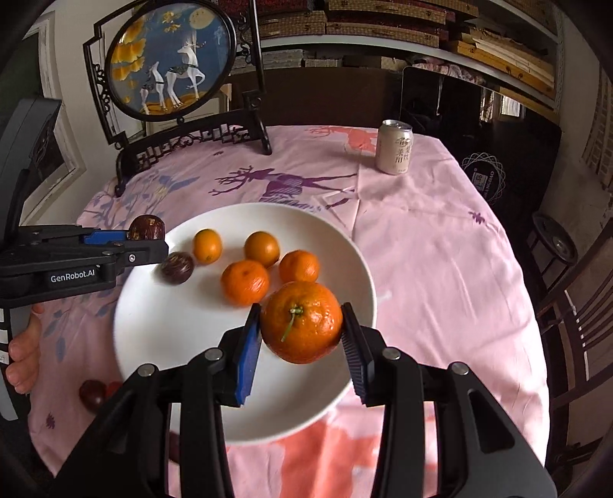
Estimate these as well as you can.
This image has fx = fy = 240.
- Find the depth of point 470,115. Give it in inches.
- I'd estimate 63.6 inches.
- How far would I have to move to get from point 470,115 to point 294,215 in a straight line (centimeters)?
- About 252.0 centimeters.
